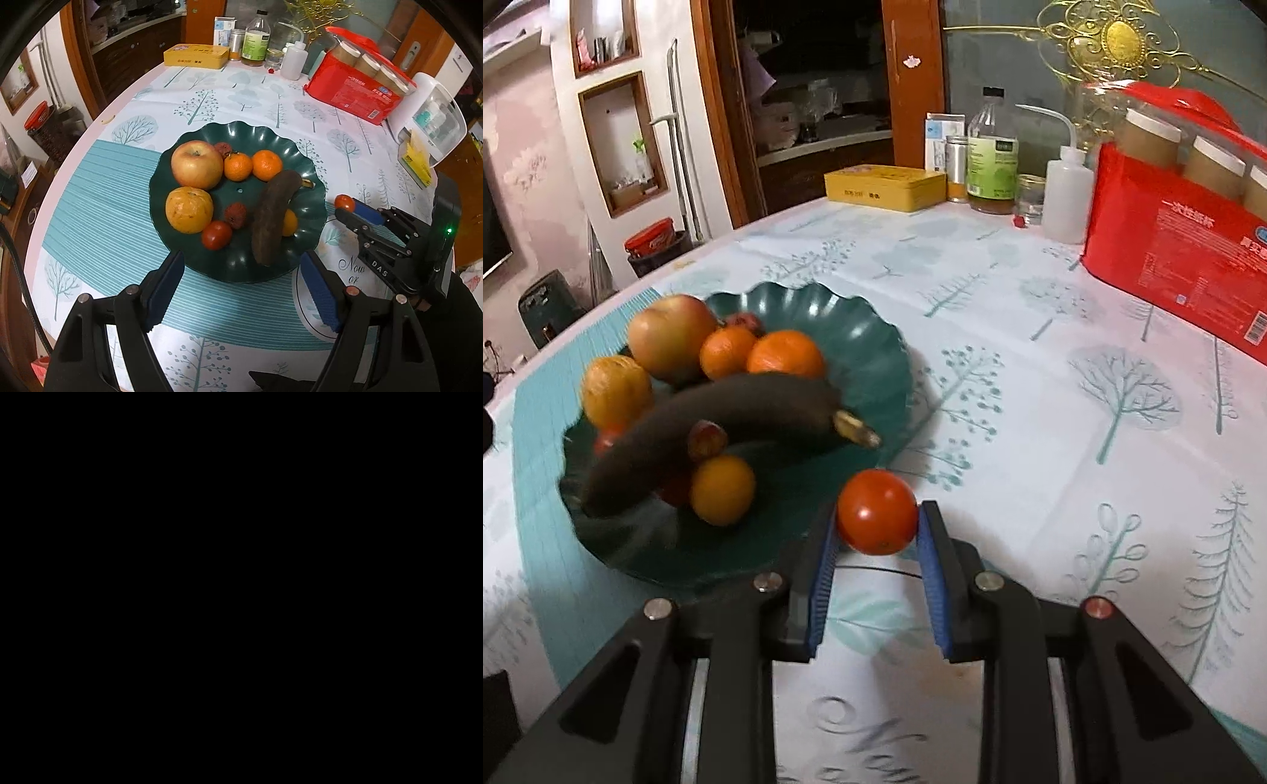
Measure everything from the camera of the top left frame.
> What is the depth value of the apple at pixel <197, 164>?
~20 centimetres
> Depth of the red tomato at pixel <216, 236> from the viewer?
~20 centimetres
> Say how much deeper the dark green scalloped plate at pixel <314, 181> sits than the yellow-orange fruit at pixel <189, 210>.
~8 centimetres
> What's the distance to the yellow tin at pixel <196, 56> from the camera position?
~38 centimetres
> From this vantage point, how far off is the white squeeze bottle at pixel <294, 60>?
~39 centimetres
